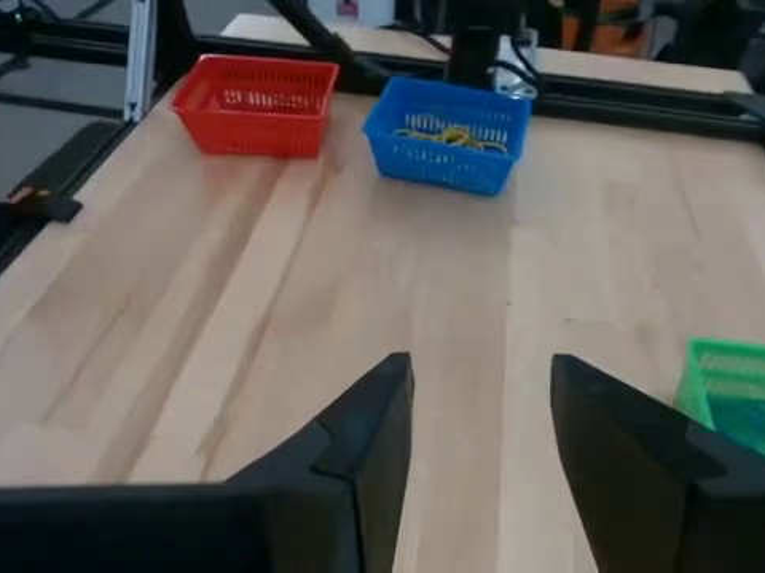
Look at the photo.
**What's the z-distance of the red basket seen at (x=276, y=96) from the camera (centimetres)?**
59.0

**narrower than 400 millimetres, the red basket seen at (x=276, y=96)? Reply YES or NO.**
YES

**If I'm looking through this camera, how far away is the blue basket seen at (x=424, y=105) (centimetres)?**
56.9

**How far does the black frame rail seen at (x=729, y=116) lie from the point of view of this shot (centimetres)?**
62.5

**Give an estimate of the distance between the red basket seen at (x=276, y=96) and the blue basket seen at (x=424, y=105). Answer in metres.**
0.172

